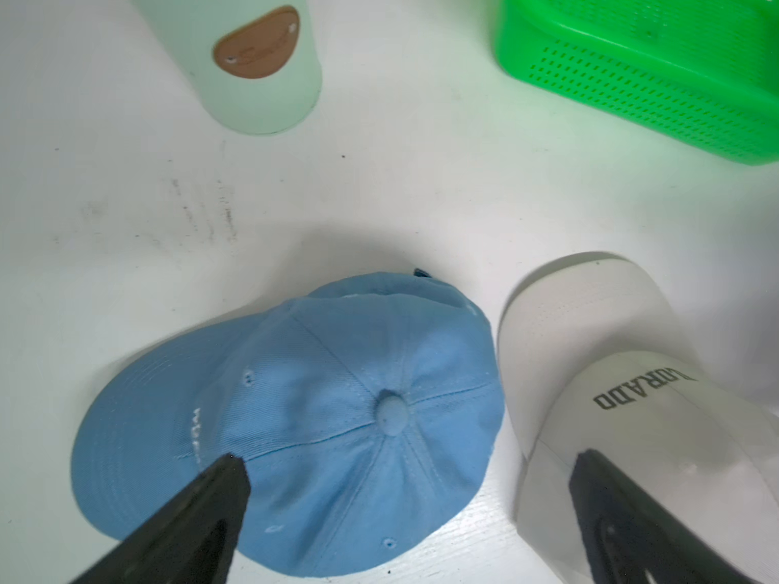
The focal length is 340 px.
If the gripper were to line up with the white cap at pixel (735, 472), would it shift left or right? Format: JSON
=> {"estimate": "right"}
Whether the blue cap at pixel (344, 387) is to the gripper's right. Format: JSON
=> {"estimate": false}
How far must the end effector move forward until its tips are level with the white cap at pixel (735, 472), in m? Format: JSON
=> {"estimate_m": 0.054}
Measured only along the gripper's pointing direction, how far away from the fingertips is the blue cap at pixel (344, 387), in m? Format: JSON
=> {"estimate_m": 0.060}
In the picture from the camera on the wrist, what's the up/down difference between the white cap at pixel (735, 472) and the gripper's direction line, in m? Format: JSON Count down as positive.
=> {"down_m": 0.080}
